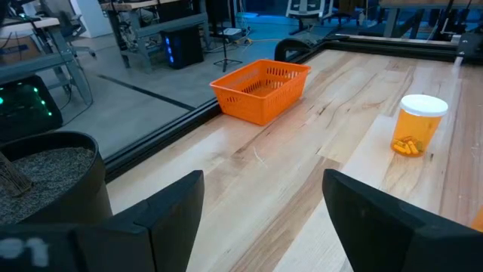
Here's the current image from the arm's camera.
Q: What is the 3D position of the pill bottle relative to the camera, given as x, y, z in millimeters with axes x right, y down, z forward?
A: [199, -31, 267]
